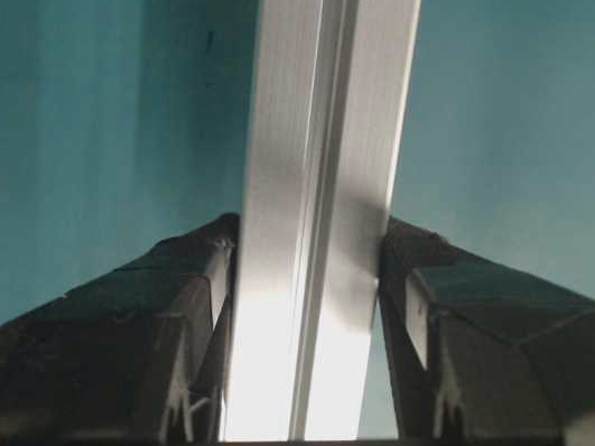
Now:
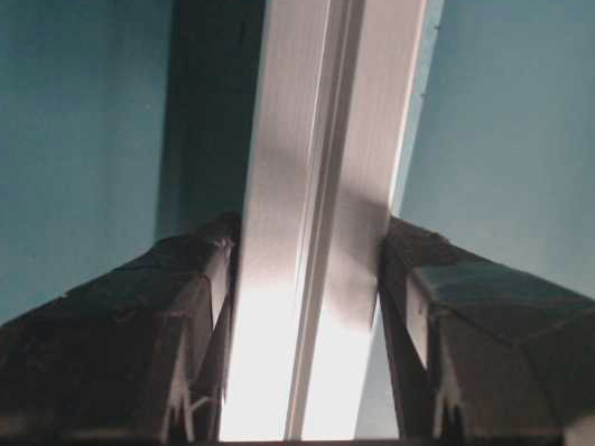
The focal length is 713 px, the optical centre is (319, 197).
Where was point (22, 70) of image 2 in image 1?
[30, 63]
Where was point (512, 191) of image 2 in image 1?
[419, 159]
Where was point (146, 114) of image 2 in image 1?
[127, 98]
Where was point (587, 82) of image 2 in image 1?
[474, 72]
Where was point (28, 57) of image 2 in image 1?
[34, 53]
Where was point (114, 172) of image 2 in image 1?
[102, 144]
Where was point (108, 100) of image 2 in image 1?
[97, 87]
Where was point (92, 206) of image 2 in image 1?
[84, 172]
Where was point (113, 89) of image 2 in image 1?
[101, 78]
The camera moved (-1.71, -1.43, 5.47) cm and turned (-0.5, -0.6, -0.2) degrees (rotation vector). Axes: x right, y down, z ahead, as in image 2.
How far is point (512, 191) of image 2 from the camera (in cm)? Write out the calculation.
Match in image 1: (419, 159)
Lens distortion: small
With the camera's turn undone = (419, 159) rotated by (0.5, 0.6, 0.2) degrees = (427, 153)
Disparity in x = 427 − 512 = -85 px
Pixels from centre = 427 − 319 = 108 px
Depth = (focal length × move right − pixels from centre × move ahead) ÷ disparity = (713 × (-1.71) − 108 × 5.47) ÷ (-85) = (-1219.23 − 590.76) ÷ (-85) = -1809.99 ÷ (-85) = 21.3 cm
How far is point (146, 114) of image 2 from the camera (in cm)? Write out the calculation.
Match in image 1: (127, 98)
Lens distortion: small
With the camera's turn undone = (127, 98) rotated by (0.5, 0.6, 0.2) degrees = (135, 91)
Disparity in y = 91 − 114 = -23 px
Pixels from centre = 91 − 197 = -106 px
Depth = (focal length × move down − pixels from centre × move ahead) ÷ disparity = (713 × (-1.43) − (-106) × 5.47) ÷ (-23) = (-1019.59 − (-579.82)) ÷ (-23) = -439.77 ÷ (-23) = 19.1 cm
